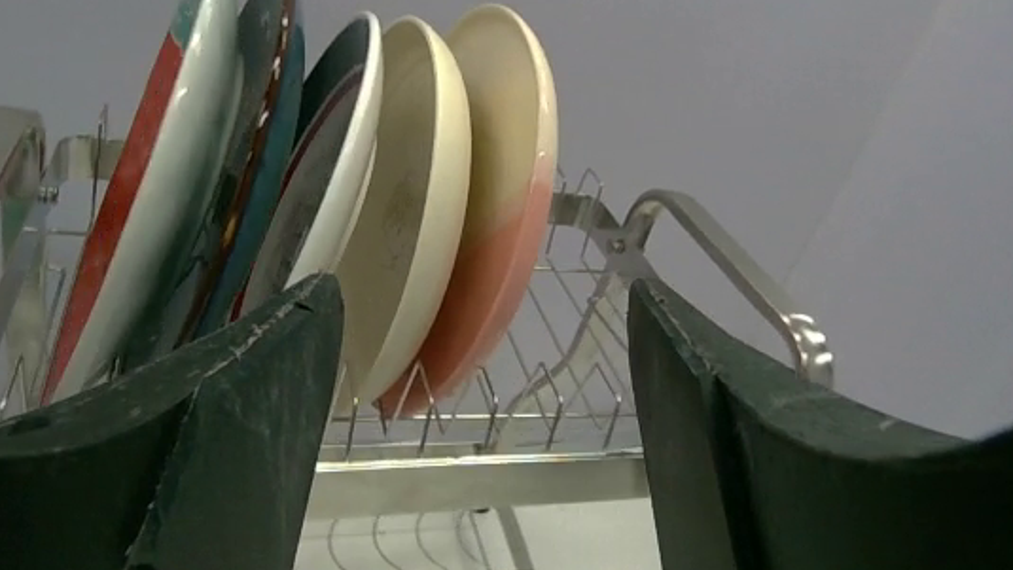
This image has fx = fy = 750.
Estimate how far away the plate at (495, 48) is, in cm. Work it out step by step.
Actual span ≈ 15.9 cm
Opposite edges: (476, 368), (510, 10)
Apparent span = √((510 - 476)² + (368 - 10)²) = 360 px
Distance = focal length · actual span / apparent span = 750 · 15.9 / 360 = 33.1 cm
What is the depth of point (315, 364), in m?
0.13
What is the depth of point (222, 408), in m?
0.09
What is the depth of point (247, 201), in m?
0.24
